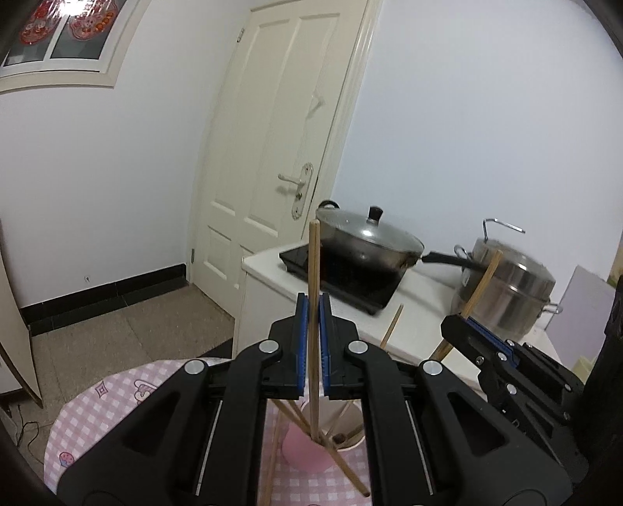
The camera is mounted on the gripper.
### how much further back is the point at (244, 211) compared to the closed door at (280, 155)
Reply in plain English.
The distance from the camera to the point at (244, 211) exceeds that to the closed door at (280, 155) by 17.1 cm.

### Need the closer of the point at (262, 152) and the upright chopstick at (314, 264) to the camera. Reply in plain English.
The nearer to the camera, of the point at (262, 152) and the upright chopstick at (314, 264), is the upright chopstick at (314, 264).

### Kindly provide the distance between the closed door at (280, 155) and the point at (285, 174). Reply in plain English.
Between the closed door at (280, 155) and the point at (285, 174), the distance is 9.4 cm.

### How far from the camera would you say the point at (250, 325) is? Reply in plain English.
The distance from the camera to the point at (250, 325) is 60.2 cm.

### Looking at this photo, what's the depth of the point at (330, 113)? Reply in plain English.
The point at (330, 113) is at a depth of 90.7 cm.

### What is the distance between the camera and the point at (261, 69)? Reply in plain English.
The distance from the camera to the point at (261, 69) is 104.6 cm.

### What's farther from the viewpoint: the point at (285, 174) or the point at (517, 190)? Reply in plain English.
Comparing the point at (285, 174) with the point at (517, 190), the object at greater depth is the point at (285, 174).

